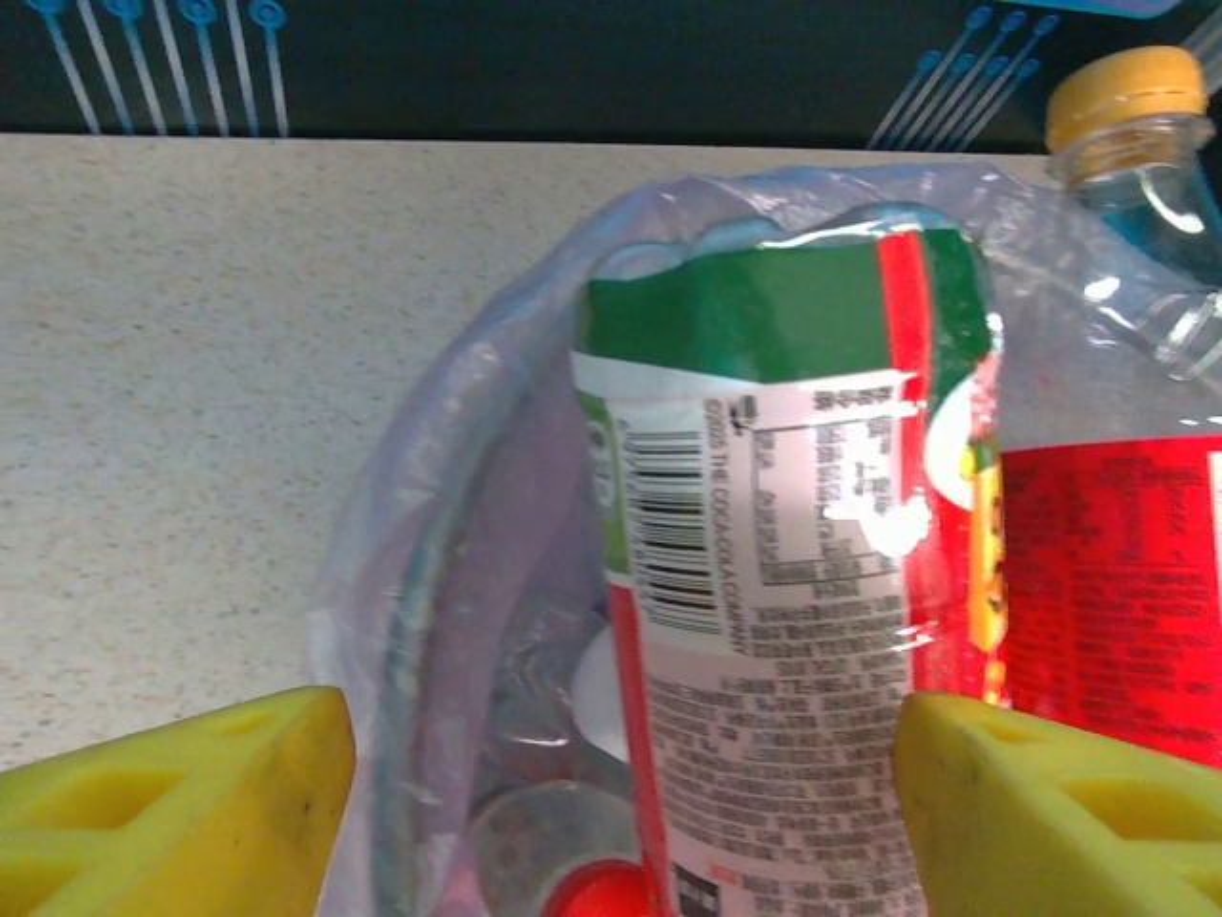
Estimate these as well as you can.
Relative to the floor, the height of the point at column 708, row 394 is 0.329 m.
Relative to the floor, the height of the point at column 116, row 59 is 0.050 m.
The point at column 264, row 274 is 0.000 m above the floor.
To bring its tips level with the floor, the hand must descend 0.308 m.
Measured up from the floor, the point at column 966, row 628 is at 0.322 m.
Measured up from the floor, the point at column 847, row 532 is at 0.328 m.
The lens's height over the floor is 0.403 m.
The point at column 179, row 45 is 0.061 m above the floor.
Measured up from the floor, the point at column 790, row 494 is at 0.328 m.
